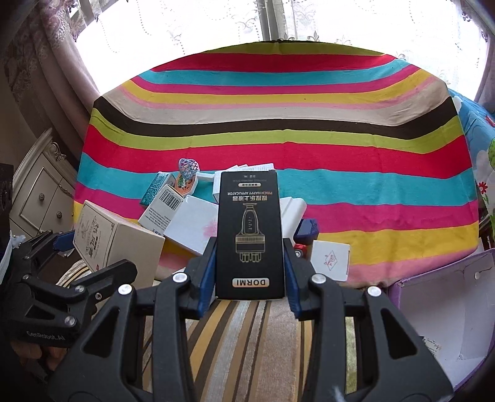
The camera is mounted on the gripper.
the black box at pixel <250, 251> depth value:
10.4cm.
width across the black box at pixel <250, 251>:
3.8cm.
